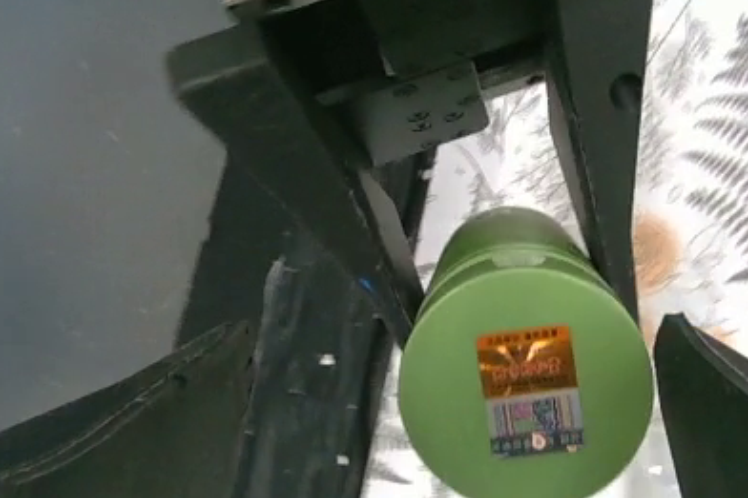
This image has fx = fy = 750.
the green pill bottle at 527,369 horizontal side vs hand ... Right.
